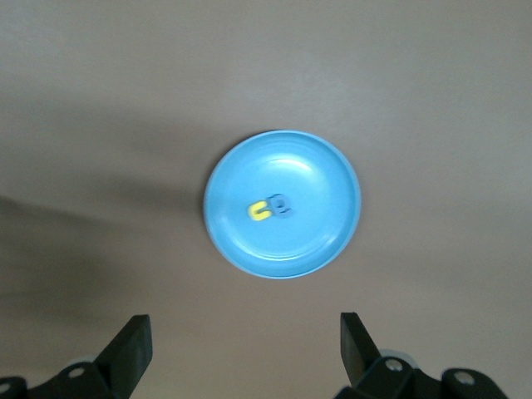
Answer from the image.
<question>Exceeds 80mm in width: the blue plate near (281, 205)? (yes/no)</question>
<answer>Yes.</answer>
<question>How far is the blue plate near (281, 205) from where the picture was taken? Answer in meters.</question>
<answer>0.426</answer>
